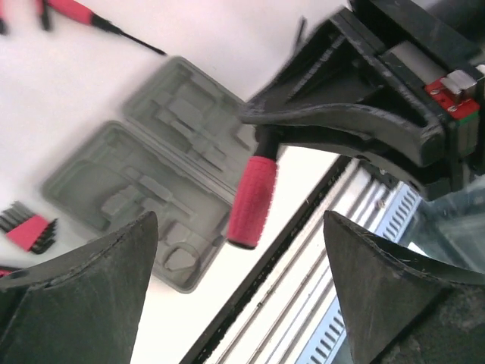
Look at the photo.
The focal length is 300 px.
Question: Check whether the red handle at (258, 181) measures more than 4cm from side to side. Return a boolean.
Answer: false

